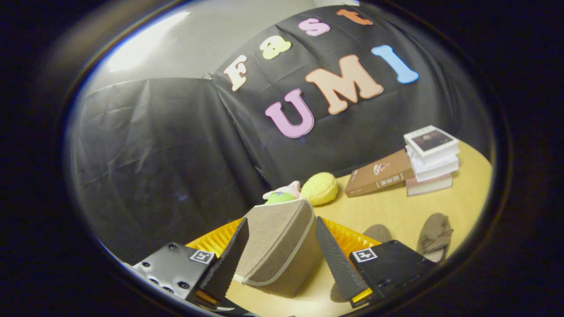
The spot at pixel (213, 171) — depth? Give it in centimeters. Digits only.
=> 82
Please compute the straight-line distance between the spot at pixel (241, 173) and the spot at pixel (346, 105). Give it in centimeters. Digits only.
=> 86
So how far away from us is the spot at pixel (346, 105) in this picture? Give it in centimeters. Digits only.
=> 72
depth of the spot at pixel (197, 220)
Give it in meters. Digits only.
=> 0.61
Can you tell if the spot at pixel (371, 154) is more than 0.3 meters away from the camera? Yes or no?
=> yes
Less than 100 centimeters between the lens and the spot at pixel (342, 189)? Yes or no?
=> yes
